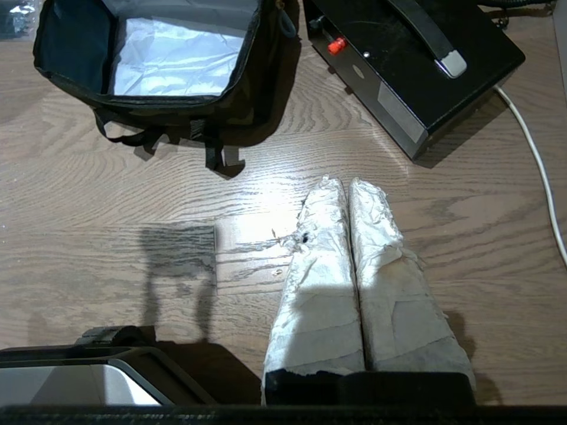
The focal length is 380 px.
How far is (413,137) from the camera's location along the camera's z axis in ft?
1.739

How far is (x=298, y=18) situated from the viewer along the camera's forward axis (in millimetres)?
672

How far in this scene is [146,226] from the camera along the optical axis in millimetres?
664

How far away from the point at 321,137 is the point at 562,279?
44.5 centimetres

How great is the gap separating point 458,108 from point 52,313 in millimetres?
712

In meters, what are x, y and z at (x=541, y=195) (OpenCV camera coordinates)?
(0.412, -0.028, 0.575)

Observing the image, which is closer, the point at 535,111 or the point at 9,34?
the point at 535,111

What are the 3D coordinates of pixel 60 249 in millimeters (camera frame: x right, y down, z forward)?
(-382, 65, 680)

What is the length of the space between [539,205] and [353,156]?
307 millimetres

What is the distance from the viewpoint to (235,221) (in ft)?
2.110

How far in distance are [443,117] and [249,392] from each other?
499mm

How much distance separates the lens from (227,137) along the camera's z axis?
2.186 feet

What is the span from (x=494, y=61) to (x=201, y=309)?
56.1 centimetres

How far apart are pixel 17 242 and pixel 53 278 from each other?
0.095 meters

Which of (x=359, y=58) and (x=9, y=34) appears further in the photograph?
(x=9, y=34)

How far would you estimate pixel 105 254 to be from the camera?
66.8cm

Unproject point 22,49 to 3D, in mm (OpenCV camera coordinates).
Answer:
(-486, -304, 747)

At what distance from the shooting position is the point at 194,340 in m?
0.627

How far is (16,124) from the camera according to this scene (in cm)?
72.7

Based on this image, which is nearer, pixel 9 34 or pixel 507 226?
pixel 507 226

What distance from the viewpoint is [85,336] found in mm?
538
